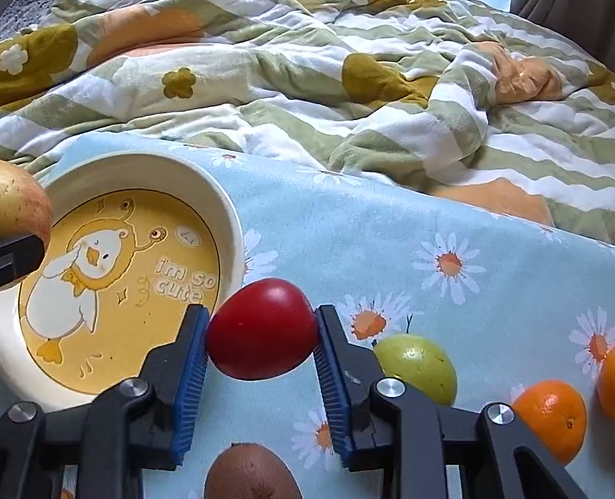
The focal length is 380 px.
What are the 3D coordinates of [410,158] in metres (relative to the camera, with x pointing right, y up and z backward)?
(0.140, 0.119, -0.476)

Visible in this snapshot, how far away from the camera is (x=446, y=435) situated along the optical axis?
6.8cm

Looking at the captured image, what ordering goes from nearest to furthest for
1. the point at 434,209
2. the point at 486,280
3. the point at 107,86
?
the point at 486,280, the point at 434,209, the point at 107,86

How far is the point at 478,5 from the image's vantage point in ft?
2.824

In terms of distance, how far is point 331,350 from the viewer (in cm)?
9.7

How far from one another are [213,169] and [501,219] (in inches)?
9.50

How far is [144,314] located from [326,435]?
137 millimetres

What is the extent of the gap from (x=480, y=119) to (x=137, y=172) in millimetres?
543

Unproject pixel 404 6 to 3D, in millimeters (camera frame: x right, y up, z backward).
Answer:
(279, 628, -814)

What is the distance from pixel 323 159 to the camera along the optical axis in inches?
20.78

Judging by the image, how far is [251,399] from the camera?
0.208m

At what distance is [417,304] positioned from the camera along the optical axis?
24.1 cm

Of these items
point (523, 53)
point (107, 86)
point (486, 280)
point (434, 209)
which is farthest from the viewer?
point (523, 53)

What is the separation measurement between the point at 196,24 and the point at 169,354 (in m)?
0.815

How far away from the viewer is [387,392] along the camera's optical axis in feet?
0.254

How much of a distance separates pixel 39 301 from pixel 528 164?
0.691 m

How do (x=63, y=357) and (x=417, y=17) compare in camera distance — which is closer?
(x=63, y=357)

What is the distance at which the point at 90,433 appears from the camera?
0.184ft

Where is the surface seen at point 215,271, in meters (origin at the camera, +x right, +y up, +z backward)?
(-0.060, -0.015, -0.241)

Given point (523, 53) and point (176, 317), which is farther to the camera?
point (523, 53)

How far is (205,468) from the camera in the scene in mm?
185

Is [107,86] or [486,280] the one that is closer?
[486,280]

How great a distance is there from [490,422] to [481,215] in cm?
24.5
